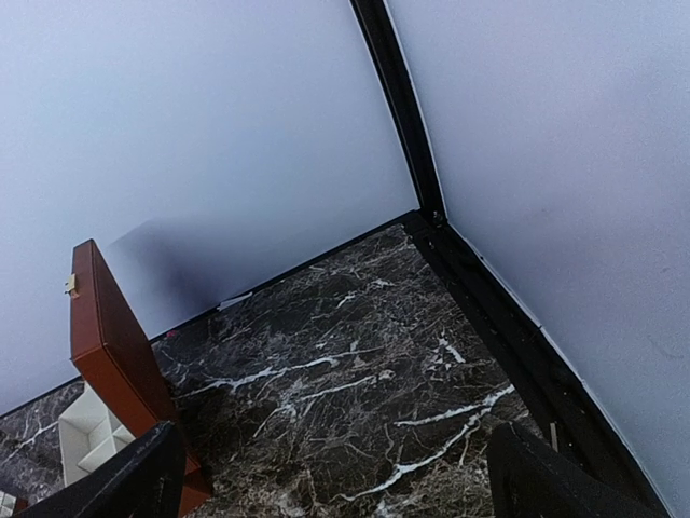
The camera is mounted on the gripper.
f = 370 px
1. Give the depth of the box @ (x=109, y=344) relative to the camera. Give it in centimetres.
The camera is 22.0 centimetres from the box @ (x=109, y=344).
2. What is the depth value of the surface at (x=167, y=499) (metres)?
The camera is 0.081 metres from the surface at (x=167, y=499).
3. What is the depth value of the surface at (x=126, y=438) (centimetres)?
About 39.9 centimetres from the camera.
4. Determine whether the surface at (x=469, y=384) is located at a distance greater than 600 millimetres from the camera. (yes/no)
No
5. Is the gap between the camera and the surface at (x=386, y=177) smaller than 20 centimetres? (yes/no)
No
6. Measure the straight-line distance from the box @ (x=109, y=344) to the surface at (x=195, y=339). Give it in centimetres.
Somewhere around 30.5 centimetres.
